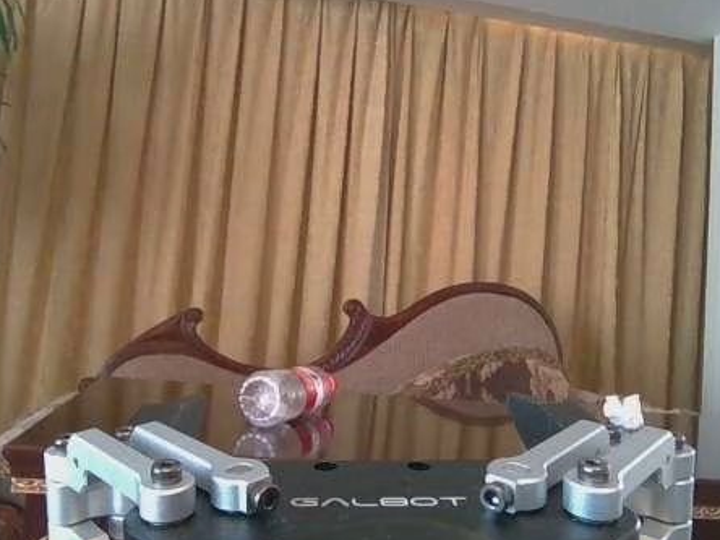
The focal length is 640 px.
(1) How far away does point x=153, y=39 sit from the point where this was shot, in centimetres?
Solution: 265.1 cm
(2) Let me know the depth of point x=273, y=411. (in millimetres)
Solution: 714 mm
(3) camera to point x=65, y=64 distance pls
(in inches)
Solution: 100.9 in
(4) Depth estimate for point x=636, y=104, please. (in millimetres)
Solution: 3207 mm
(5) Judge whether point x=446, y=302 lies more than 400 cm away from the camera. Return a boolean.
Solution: false
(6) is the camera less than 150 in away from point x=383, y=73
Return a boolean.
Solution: true
